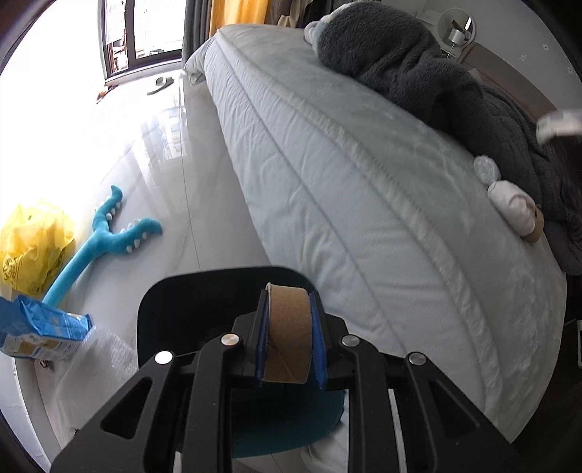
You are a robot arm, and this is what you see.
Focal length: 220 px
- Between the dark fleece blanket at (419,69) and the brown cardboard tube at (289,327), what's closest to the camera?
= brown cardboard tube
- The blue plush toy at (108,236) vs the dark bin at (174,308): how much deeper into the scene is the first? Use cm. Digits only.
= 22.2
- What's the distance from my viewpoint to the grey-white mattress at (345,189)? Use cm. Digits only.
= 18.4
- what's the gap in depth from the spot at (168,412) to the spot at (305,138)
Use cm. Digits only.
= 17.1
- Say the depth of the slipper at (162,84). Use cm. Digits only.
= 101.4
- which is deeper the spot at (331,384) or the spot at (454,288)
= spot at (454,288)
